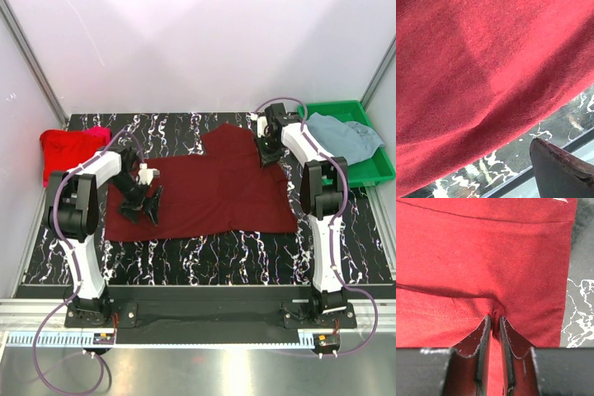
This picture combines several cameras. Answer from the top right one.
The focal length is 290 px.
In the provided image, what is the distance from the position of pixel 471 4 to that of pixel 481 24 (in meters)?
0.013

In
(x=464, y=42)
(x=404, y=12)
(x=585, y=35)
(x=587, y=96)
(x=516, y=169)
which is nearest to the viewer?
(x=404, y=12)

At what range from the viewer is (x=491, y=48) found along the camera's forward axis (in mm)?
144

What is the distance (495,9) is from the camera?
0.423 feet

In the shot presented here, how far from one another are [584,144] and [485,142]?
0.216 m

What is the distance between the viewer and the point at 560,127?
0.950 ft

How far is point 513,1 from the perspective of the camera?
0.430 feet

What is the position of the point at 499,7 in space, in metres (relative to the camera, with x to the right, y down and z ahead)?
(0.002, -0.040, 0.129)

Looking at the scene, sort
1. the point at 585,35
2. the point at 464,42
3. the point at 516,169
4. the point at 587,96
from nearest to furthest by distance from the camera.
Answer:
1. the point at 464,42
2. the point at 585,35
3. the point at 587,96
4. the point at 516,169

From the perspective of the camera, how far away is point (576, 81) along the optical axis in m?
0.193

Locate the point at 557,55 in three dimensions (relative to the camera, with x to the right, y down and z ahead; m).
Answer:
(0.037, -0.026, 0.185)

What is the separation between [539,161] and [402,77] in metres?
0.074

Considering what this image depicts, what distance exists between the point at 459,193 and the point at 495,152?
6.5 cm

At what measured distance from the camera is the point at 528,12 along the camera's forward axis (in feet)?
0.460

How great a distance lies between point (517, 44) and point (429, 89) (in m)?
0.050

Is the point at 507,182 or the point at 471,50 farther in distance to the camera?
the point at 507,182

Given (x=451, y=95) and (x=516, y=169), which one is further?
(x=516, y=169)

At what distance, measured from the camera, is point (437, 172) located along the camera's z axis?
192 millimetres

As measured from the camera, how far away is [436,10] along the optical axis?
11.0cm

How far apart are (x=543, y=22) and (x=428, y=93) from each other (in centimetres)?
6.8

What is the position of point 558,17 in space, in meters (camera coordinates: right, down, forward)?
(0.032, -0.042, 0.157)

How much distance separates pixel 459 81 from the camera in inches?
5.84
